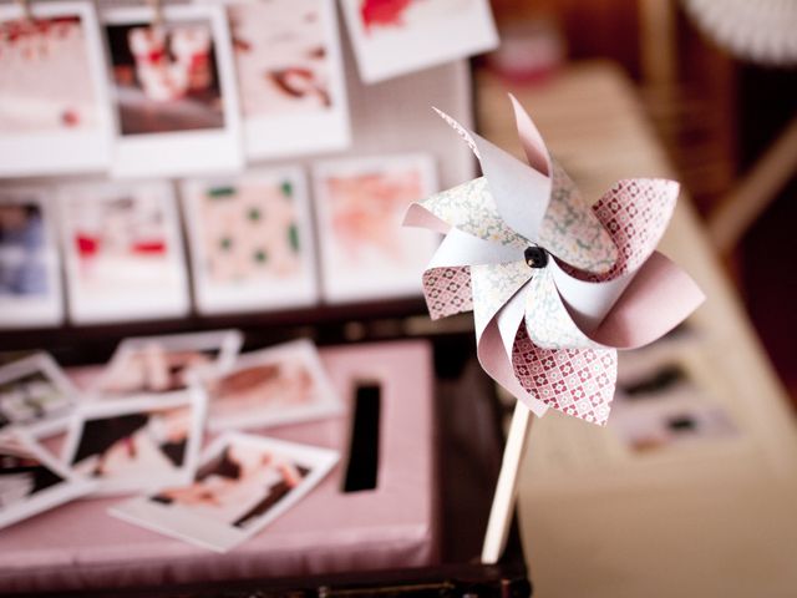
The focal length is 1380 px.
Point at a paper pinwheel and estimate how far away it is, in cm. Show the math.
Position in the image: (552, 272)
Edges: (440, 112), (619, 346)
Span in the image = √((619 − 440)² + (346 − 112)²) = 295 px
Real span ≈ 12.6 cm
Distance from the camera = focal length × real span ÷ span in the image = 1380 × 12.6 ÷ 295 = 58.9 cm
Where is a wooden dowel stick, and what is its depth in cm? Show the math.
Position in the image: (507, 485)
Edges: (490, 563), (524, 405)
Span in the image = √((524 − 490)² + (563 − 405)²) = 162 px
Real span ≈ 7.3 cm
Distance from the camera = focal length × real span ÷ span in the image = 1380 × 7.3 ÷ 162 = 62.2 cm
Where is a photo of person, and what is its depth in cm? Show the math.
Position in the image: (232, 491)
Edges: (122, 518), (336, 454)
Span in the image = √((336 − 122)² + (518 − 454)²) = 223 px
Real span ≈ 11.3 cm
Distance from the camera = focal length × real span ÷ span in the image = 1380 × 11.3 ÷ 223 = 69.9 cm
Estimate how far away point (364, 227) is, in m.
0.817
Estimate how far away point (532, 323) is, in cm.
59.7
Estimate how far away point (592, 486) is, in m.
0.843
